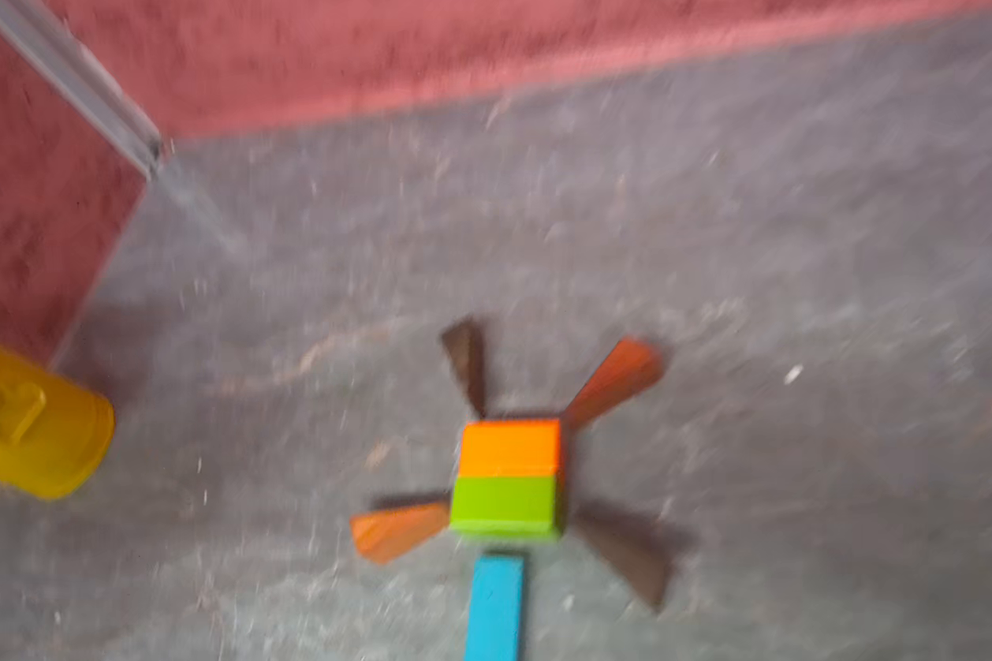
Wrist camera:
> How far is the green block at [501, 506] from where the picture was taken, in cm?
30.4
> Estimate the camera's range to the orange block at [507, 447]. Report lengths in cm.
31.8
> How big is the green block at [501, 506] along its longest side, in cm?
6.2
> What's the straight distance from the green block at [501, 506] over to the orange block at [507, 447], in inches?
1.3
